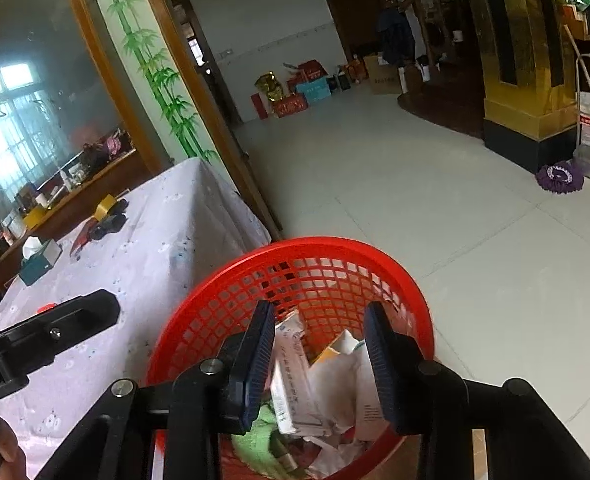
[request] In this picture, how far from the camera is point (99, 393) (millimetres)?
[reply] It's about 238 mm away.
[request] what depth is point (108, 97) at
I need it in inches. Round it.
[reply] The camera is 35 in from point (108, 97).
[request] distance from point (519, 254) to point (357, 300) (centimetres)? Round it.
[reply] Just about 115 cm.
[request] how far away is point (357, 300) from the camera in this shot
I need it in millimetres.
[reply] Point (357, 300) sits about 261 mm away.
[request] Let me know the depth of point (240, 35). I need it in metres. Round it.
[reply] It's about 3.52 m away.
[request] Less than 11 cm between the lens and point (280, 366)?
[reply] No.
